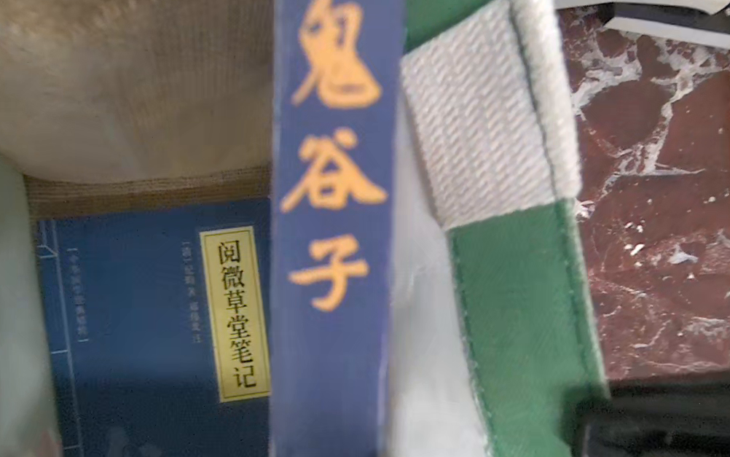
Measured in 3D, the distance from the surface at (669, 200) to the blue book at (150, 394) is 15.4 inches.
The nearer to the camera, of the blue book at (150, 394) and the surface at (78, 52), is the surface at (78, 52).
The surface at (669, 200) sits 15.8 inches from the camera.
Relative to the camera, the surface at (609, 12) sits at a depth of 15.6 inches.
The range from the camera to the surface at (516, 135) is 4.1 inches.
